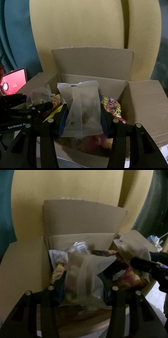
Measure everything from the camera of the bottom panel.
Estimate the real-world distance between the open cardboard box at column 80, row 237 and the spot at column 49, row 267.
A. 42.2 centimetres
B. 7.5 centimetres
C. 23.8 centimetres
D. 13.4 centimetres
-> D
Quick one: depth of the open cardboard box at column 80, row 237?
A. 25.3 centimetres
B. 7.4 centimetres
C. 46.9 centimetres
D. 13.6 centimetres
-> A
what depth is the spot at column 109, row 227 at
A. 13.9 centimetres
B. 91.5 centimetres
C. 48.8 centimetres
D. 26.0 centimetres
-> D
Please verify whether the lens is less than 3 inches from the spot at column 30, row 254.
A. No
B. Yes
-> A
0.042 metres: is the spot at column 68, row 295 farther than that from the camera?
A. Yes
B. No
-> A
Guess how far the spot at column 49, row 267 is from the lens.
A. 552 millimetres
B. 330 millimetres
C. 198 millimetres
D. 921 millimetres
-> C
